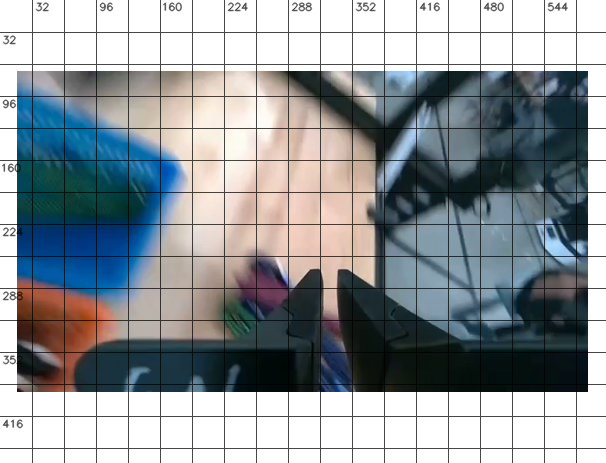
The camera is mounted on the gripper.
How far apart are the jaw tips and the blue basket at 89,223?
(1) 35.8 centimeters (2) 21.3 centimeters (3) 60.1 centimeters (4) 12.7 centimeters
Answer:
2
